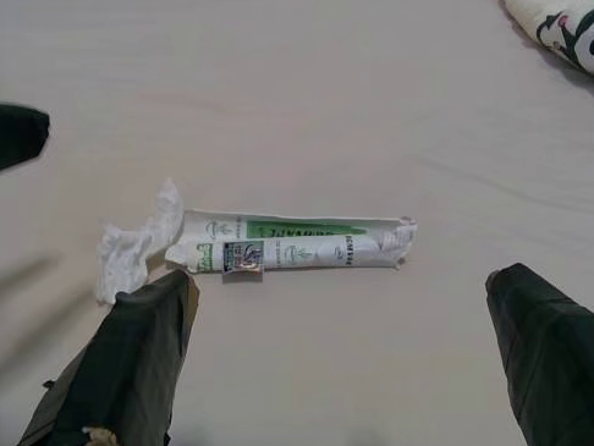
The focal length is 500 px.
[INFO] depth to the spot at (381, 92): 468 mm
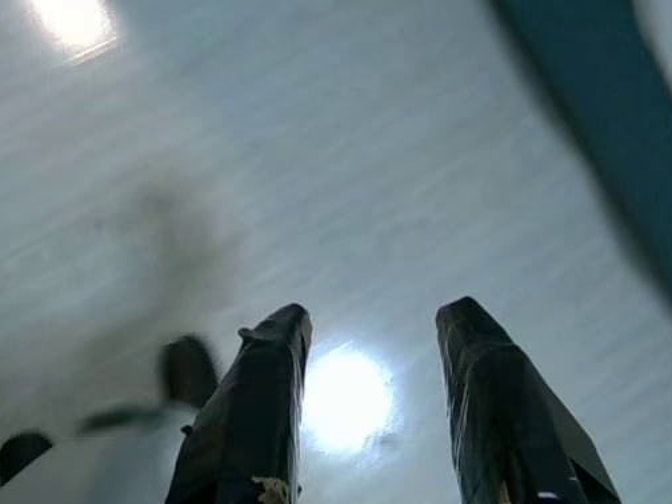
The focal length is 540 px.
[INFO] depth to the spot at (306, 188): 703 mm
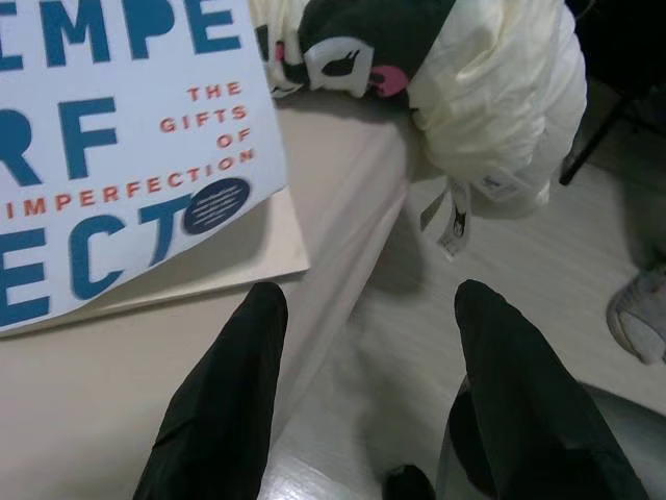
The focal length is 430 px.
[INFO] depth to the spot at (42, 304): 196 mm
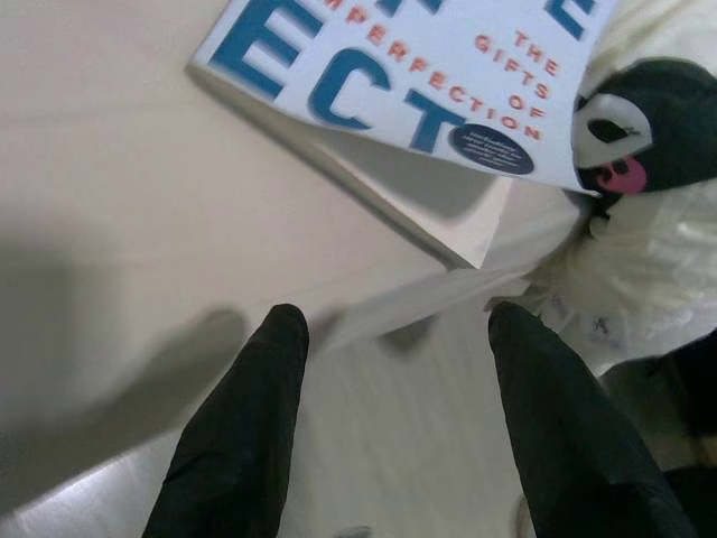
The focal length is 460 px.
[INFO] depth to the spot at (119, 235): 120 mm
